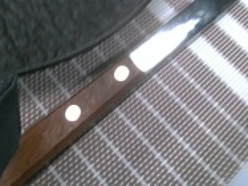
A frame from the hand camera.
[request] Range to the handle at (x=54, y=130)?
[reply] 4.9 inches
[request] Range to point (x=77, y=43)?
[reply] 4.8 inches
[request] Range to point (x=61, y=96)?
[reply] 5.3 inches
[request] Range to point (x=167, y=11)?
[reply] 6.2 inches
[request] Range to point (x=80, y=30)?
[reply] 4.9 inches
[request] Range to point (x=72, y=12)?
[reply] 5.2 inches
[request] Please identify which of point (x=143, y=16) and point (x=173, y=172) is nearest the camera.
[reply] point (x=173, y=172)
